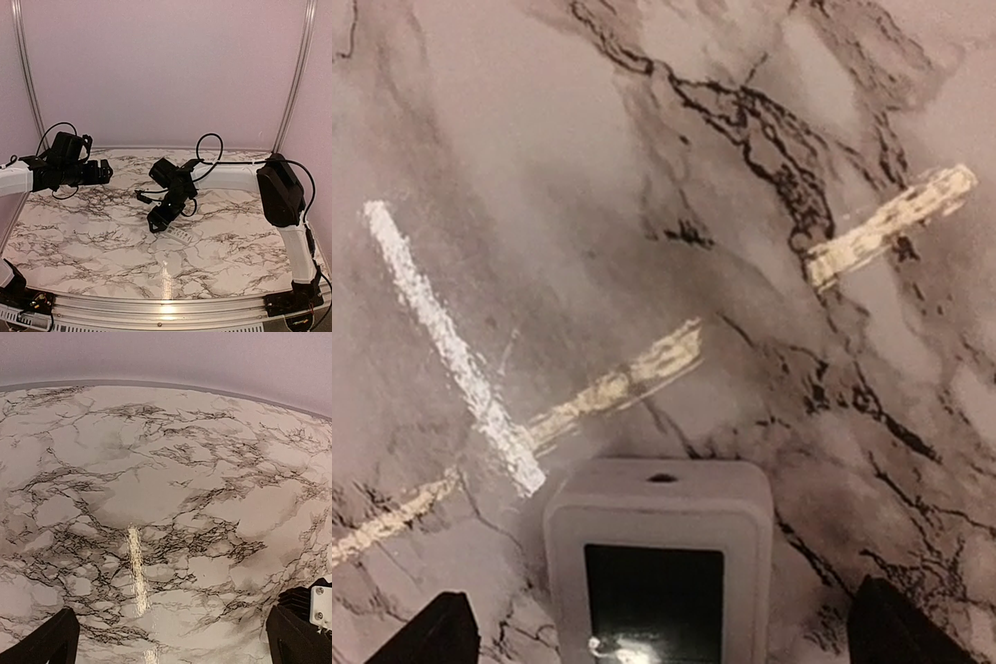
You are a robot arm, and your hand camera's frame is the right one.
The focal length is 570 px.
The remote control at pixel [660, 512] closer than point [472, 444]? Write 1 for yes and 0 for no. 1
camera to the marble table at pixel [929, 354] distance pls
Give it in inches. Roughly 3.5 in
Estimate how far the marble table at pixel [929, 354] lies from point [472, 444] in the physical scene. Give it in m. Roughly 0.085 m
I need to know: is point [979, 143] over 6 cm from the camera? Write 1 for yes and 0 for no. 1
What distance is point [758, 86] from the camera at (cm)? Roughly 8.8 cm
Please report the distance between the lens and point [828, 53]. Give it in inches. Roughly 3.4 in
